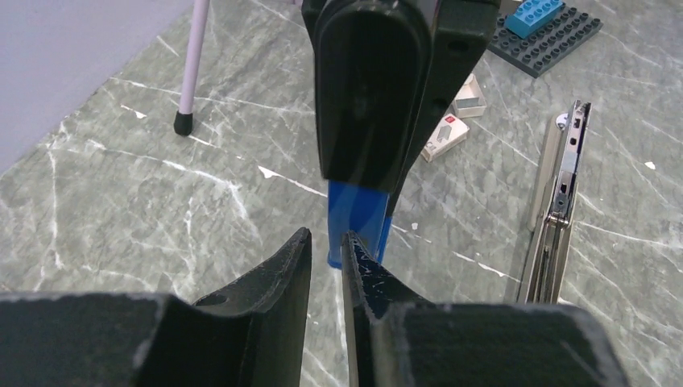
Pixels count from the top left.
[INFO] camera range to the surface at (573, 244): 31.0 centimeters.
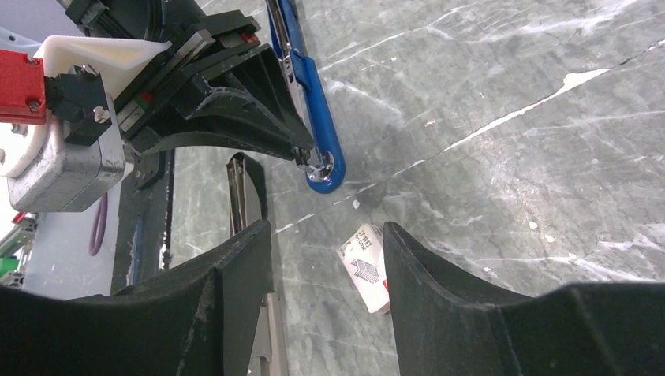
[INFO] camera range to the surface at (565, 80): 20.2 centimeters.
